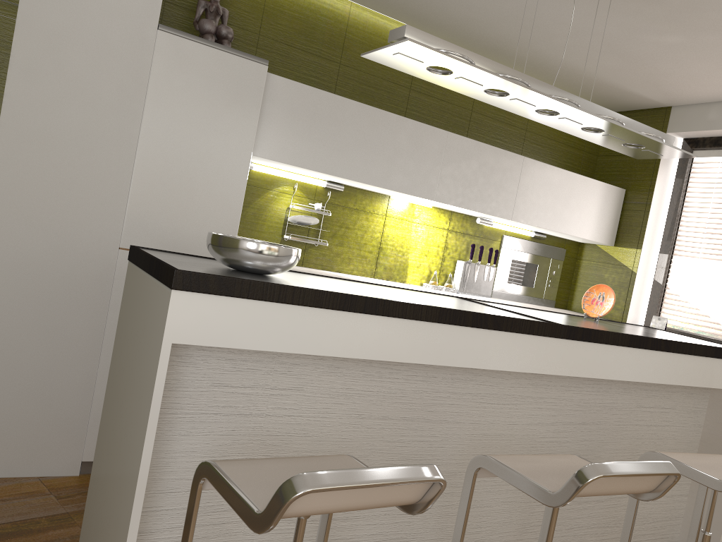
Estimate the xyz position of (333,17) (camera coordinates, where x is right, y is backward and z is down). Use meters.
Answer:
(-0.16, -3.70, -1.49)

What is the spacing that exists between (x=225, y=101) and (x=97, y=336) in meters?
1.24

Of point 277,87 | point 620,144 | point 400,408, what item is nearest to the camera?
point 400,408

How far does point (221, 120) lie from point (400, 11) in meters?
1.38

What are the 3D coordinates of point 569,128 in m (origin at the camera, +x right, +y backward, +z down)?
(0.95, -2.85, -0.65)

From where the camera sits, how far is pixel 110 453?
200 cm

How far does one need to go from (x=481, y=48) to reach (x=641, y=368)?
2.32 meters

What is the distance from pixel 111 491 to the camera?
1.91 meters

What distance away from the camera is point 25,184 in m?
2.61

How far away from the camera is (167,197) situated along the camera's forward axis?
291cm

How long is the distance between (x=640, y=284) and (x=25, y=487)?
13.2ft

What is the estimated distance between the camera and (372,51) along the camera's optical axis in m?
2.29

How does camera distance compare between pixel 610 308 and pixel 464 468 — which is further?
pixel 610 308

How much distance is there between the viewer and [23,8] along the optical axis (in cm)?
253

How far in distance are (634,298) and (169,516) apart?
3.71 meters

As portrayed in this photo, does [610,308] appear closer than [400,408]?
No

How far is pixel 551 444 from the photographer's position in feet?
8.98

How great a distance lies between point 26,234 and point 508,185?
2814 mm

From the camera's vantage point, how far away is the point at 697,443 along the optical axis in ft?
10.8

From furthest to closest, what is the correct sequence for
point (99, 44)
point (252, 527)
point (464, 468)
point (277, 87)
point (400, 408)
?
point (277, 87)
point (99, 44)
point (464, 468)
point (400, 408)
point (252, 527)

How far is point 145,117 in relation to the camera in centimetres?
282

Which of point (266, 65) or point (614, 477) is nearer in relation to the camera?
point (614, 477)

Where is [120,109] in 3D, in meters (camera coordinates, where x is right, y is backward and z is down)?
(-1.06, -2.76, -0.71)
